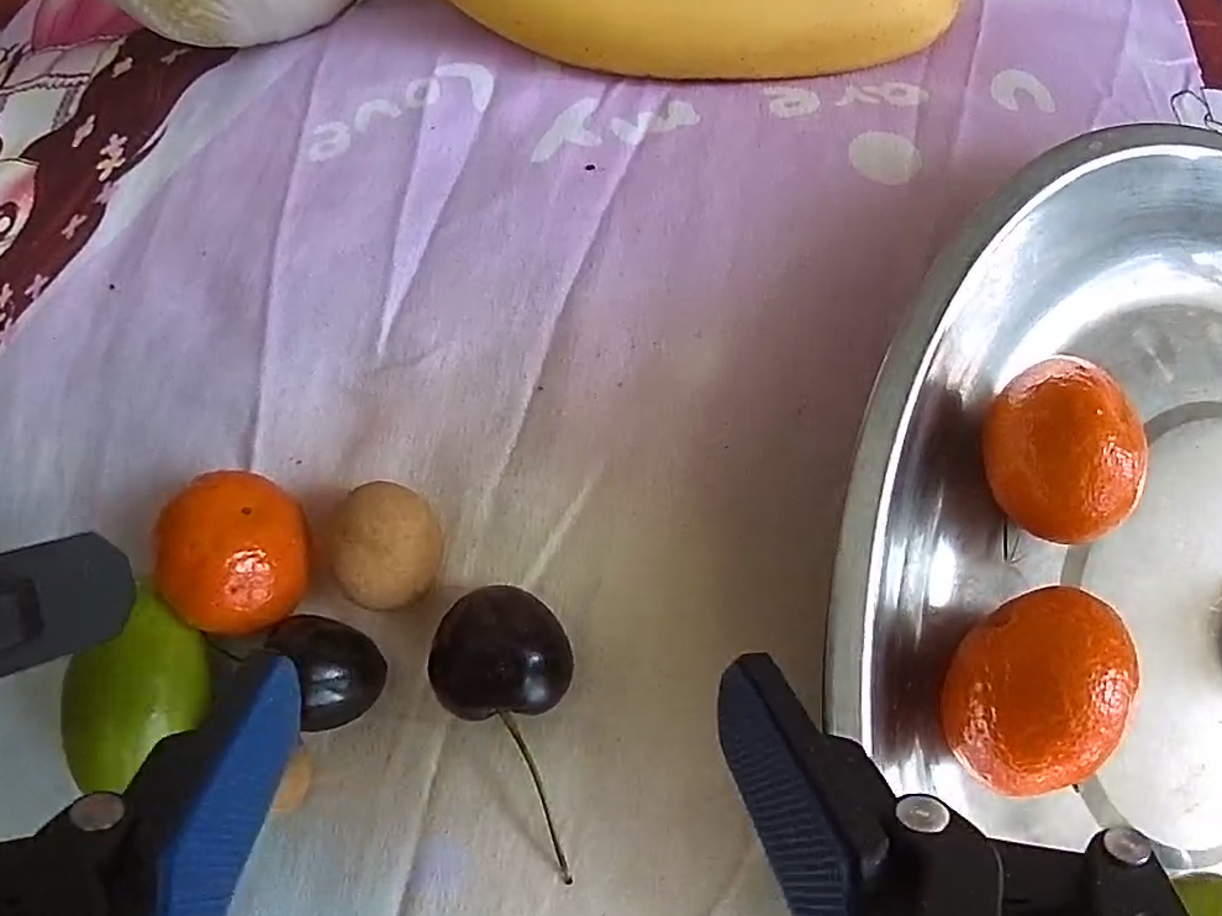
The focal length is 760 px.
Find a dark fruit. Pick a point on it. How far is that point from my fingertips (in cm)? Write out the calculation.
Where the fingertips would meet: pixel (508, 668), depth ≈ 12.9 cm
Dark fruit: pixel (340, 667), depth ≈ 14.9 cm
Ahead = object depth − fingertip depth = 14.9 − 12.9 = 2.0 cm
Right of the fingertips ≈ -3.4 cm
Down from the fingertips ≈ 0.6 cm
Distance = √(ahead² + right² + down²) = √(2.0² + (-3.4)² + 0.6²) = 4.0 cm
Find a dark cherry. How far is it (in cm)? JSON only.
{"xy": [498, 661], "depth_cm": 14.0}
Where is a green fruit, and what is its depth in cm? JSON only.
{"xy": [133, 689], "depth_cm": 14.6}
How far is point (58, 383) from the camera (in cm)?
20.6
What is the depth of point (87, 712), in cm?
14.4
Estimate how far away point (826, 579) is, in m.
0.144
